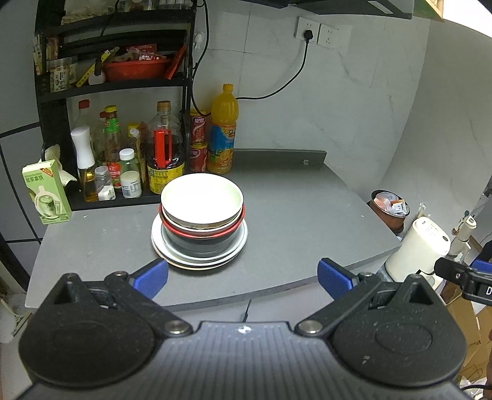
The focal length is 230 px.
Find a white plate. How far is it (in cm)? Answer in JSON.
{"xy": [195, 199], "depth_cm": 42.1}
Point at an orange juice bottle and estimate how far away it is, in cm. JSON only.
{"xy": [224, 106], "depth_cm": 60.0}
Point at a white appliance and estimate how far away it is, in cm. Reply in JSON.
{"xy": [426, 242], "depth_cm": 61.2}
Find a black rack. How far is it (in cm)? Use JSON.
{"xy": [169, 39], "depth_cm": 46.0}
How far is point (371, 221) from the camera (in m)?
0.648
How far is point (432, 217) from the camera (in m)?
0.885
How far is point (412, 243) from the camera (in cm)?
66.6
